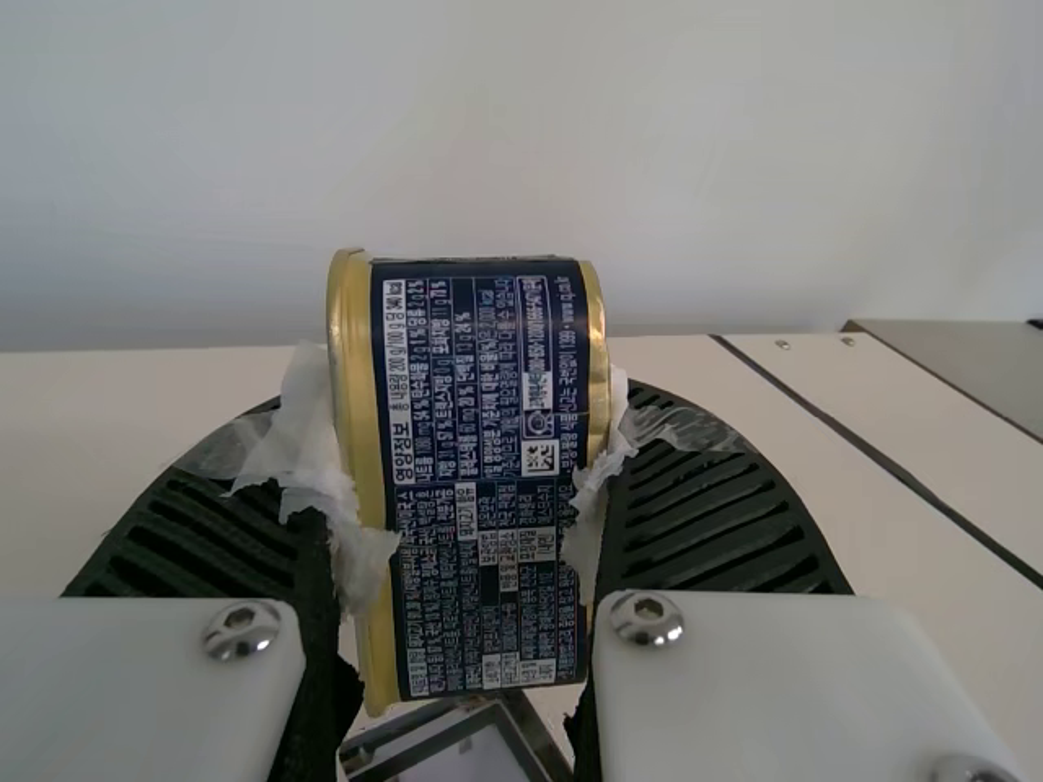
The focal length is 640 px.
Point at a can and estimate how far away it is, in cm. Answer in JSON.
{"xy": [468, 362], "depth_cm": 10.3}
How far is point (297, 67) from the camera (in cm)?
28.6
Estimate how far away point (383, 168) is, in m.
0.337
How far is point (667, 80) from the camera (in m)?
0.379
